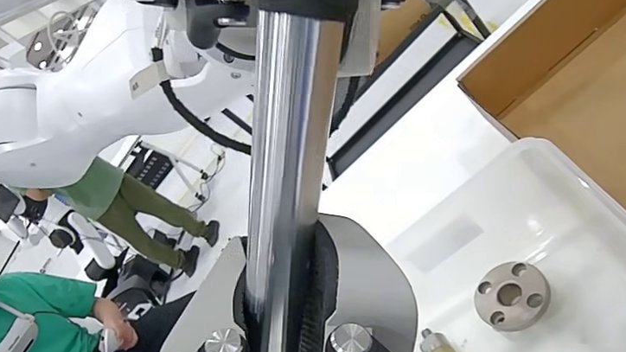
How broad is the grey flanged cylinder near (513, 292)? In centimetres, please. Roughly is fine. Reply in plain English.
The breadth of the grey flanged cylinder near (513, 292) is about 6 centimeters.

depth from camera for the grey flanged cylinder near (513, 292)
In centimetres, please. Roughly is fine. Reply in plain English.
Looking through the camera, the grey flanged cylinder near (513, 292) is about 31 centimeters away.

